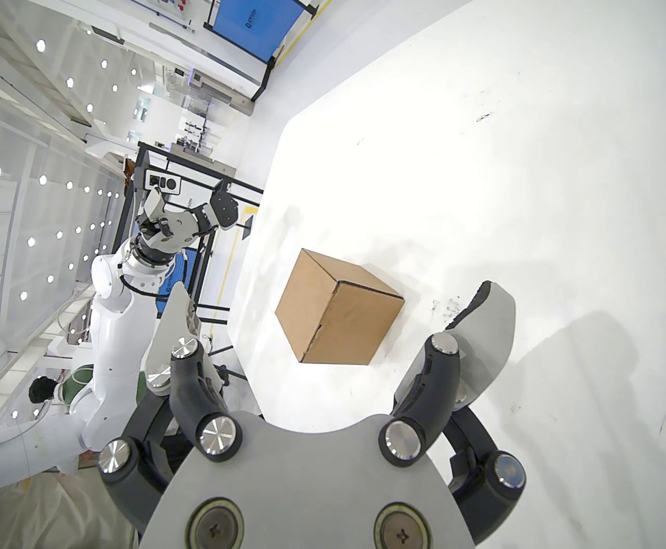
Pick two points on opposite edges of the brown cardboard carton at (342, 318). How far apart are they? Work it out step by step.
Real span ≈ 10.9 cm
Edge pixels: (282, 294), (384, 336)
Span in the image = sqrt((384 - 282)^2 + (336 - 294)^2) = 110 px
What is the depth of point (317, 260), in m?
0.24
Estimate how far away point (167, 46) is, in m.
3.23
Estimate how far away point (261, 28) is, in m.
3.13
